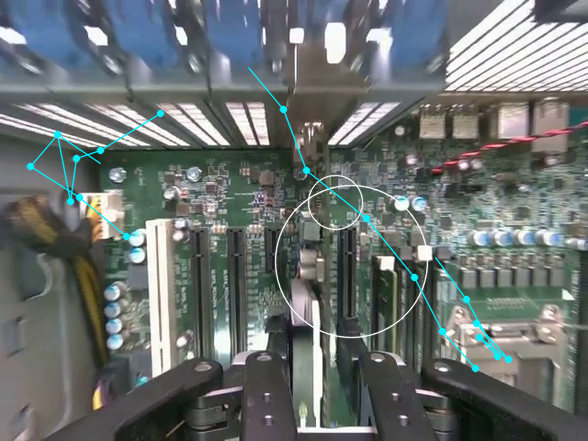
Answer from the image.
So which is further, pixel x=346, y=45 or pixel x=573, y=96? pixel x=573, y=96
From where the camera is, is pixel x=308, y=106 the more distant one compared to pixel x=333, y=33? yes
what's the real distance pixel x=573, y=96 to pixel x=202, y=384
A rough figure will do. ~20 centimeters
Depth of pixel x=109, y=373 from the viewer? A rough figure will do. ~19 centimeters
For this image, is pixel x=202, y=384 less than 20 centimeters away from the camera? yes
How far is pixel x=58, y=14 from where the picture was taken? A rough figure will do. ~8 centimeters
